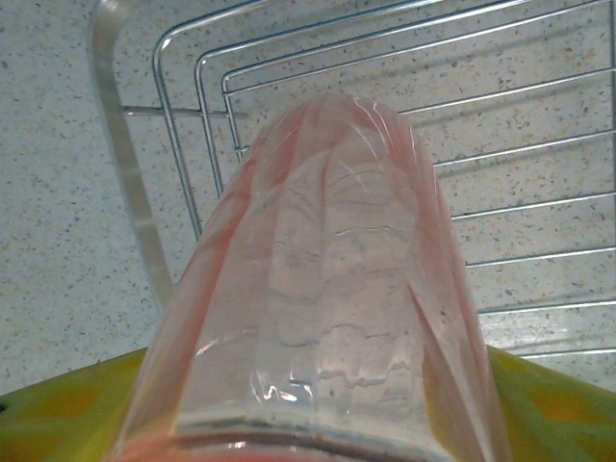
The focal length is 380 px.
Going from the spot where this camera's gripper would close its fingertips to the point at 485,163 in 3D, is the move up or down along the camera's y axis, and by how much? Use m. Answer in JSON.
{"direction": "up", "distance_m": 0.074}

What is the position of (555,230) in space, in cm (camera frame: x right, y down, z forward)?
(15.0, 0.0, 22.5)

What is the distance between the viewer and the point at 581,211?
220 millimetres

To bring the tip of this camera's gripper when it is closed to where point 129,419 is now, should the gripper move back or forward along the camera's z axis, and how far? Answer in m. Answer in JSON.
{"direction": "back", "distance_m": 0.026}

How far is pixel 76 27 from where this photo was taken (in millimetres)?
235

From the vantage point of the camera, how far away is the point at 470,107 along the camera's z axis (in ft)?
0.707

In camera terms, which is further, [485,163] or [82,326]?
[82,326]

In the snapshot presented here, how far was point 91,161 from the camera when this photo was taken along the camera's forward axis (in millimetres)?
255

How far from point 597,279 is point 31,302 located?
40.0cm

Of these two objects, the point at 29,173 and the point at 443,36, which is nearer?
the point at 443,36

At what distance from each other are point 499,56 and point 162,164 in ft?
0.705

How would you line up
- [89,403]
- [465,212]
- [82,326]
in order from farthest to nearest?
[82,326]
[465,212]
[89,403]

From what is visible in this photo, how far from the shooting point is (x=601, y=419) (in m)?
0.062

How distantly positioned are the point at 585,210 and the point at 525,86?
8.2 centimetres

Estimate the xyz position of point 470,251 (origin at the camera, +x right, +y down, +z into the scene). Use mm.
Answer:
(102, 13, 235)

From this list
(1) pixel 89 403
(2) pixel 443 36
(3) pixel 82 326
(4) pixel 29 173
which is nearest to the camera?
(1) pixel 89 403

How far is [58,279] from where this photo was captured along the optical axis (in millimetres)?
281

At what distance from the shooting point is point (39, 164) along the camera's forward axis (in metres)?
0.260

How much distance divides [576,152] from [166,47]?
0.252m

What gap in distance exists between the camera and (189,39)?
0.228 metres

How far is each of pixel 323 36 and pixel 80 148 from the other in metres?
0.178

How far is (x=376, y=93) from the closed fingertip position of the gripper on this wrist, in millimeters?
176

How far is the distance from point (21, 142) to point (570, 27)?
13.76 inches

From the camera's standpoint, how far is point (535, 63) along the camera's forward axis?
206 mm

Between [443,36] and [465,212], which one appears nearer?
[443,36]

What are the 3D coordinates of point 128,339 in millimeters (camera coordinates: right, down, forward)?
(-137, 83, 284)

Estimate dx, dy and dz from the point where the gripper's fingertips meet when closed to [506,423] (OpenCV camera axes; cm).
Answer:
(3.4, 0.0, -2.7)
